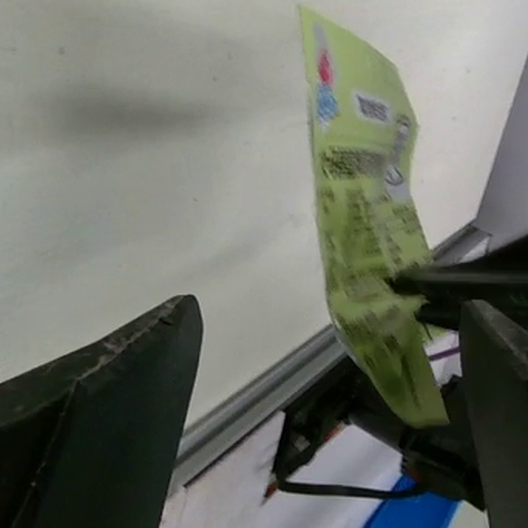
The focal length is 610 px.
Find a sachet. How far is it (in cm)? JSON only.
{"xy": [368, 224], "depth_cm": 15.7}
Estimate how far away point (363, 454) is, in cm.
66.7
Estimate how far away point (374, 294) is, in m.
0.155
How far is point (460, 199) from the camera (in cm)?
56.7
